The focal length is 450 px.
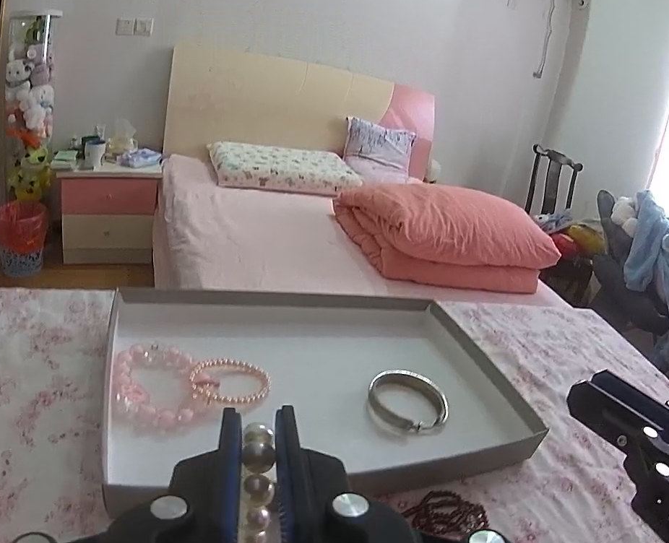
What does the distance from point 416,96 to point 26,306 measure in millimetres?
2492

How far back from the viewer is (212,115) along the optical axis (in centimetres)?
204.9

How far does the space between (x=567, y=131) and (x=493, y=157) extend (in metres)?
0.662

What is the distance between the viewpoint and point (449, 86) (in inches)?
101.32

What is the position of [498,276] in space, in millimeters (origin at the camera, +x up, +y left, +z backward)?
(-9, -570, -1464)

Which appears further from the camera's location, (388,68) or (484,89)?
(484,89)

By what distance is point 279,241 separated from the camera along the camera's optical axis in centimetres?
143.1

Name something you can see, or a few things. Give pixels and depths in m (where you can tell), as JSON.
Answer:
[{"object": "grey tray", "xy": [332, 354], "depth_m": 0.405}, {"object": "smaller pink pearl bracelet", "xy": [232, 384]}, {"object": "pale pink bead bracelet", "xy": [152, 398]}, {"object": "nightstand", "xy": [109, 211], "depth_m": 1.782}, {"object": "pink bed", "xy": [261, 232], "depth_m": 1.447}, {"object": "silver bangle", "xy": [407, 402]}]

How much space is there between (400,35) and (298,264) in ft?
5.770

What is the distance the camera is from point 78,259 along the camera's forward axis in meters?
1.816

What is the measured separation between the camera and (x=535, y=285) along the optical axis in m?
1.550

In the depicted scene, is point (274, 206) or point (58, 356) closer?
point (58, 356)

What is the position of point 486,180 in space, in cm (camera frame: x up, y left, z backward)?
(66.1, -110.2, -302.0)

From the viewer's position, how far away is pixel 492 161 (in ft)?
9.734

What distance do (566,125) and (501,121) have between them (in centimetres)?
56.5

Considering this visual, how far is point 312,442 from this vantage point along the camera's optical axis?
30.0 centimetres

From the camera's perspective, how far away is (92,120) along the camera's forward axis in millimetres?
1883

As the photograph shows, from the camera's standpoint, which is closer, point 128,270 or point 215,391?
point 215,391
